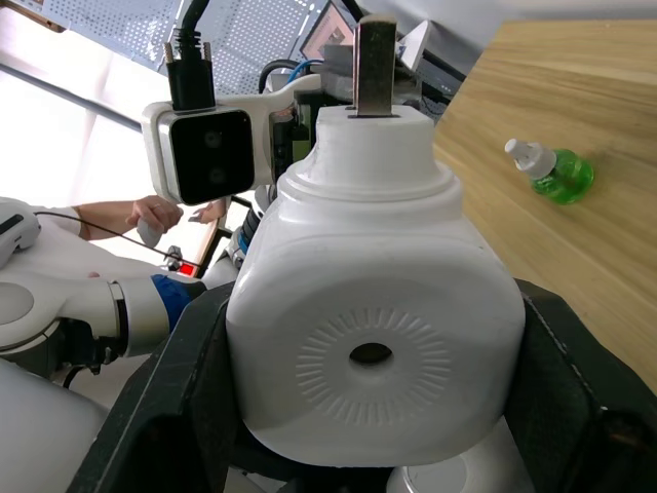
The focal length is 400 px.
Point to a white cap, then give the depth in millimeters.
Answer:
(529,156), 371 millimeters

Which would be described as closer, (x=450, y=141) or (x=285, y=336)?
(x=285, y=336)

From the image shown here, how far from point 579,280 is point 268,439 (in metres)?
0.364

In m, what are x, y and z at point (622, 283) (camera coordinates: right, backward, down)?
(0.239, -0.325, 0.027)

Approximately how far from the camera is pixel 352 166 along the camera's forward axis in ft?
0.235

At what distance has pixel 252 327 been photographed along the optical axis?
7.1 cm

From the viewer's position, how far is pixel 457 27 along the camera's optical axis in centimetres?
86.5

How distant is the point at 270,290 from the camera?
0.068 meters

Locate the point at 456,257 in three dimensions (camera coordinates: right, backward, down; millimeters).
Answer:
(21, -67, 1)

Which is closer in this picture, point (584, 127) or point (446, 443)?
point (446, 443)

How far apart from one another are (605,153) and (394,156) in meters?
0.412

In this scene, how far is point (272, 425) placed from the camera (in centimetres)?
8.3

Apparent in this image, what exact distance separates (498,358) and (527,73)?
1.901 feet

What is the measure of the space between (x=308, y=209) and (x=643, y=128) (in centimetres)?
41.8

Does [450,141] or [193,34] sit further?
[450,141]

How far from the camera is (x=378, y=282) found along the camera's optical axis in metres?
0.067

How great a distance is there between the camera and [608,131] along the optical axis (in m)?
0.390

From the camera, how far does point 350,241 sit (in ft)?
0.222
